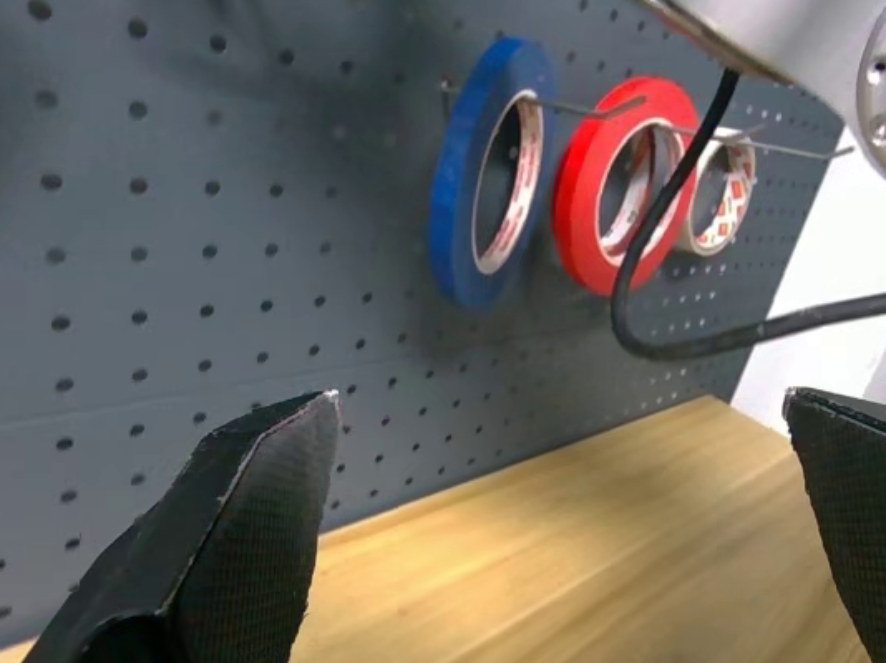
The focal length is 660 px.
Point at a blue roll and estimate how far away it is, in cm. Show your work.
Location: (513, 72)
Edges: (461, 303), (526, 41)
Apparent size = sqrt((526 - 461)**2 + (303 - 41)**2) = 270 px
True size ~ 12.2 cm
Depth = focal length * true size / apparent size = 660 * 12.2 / 270 = 29.8 cm
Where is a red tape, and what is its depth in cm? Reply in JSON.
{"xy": [591, 261], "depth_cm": 36.0}
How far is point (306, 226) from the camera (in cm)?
27.7
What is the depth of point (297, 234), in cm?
27.6
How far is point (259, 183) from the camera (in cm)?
25.6
